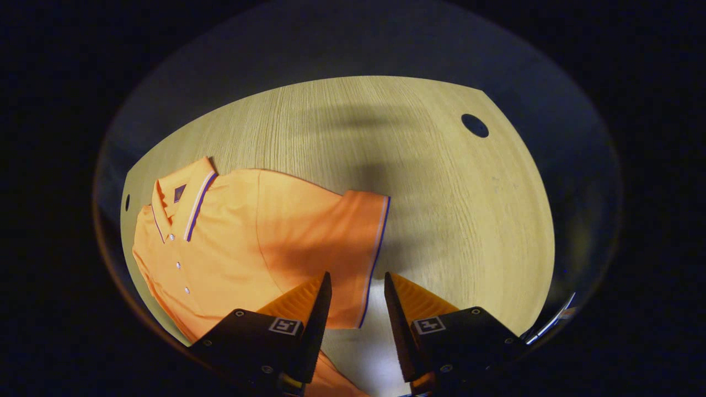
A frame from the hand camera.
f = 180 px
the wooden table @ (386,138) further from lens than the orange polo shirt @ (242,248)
Yes
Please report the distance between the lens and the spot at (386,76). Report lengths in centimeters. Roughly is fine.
23 centimeters.
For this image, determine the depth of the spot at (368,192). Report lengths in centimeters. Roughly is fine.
Looks like 17 centimeters.
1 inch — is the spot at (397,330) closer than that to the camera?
No
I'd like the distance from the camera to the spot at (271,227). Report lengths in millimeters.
Depth: 154 millimeters.
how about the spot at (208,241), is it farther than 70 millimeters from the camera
Yes
